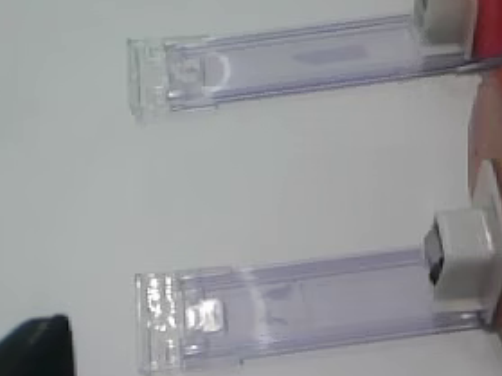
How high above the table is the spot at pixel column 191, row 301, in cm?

0.0 cm

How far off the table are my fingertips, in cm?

19.2 cm

